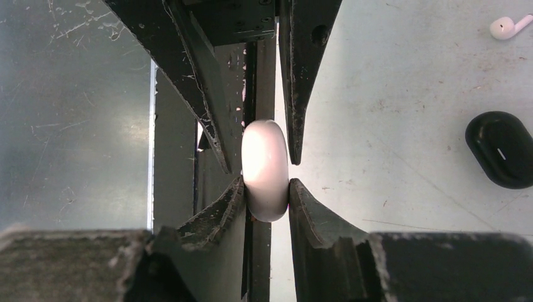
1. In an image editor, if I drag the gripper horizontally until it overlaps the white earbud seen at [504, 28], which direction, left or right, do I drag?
right
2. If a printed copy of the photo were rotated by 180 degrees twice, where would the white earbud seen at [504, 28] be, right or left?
right
